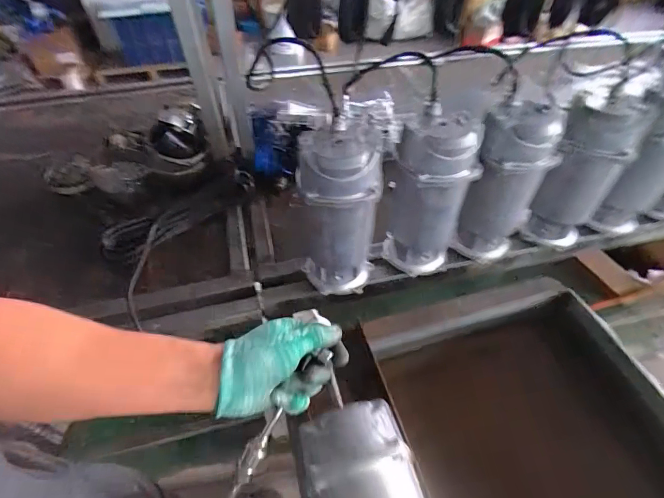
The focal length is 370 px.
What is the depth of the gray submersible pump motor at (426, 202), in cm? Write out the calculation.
Edges: (441, 114), (417, 276)
Real span ≈ 29.8 cm
Span in pixels = √((441 − 417)² + (276 − 114)²) = 164 px
Distance from the camera = focal length × real span / span in pixels = 370 × 29.8 / 164 = 67.2 cm
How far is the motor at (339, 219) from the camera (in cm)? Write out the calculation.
Edges: (335, 125), (335, 294)
Real span ≈ 29.4 cm
Span in pixels = 294 − 125 = 169 px
Distance from the camera = focal length × real span / span in pixels = 370 × 29.4 / 169 = 64.4 cm
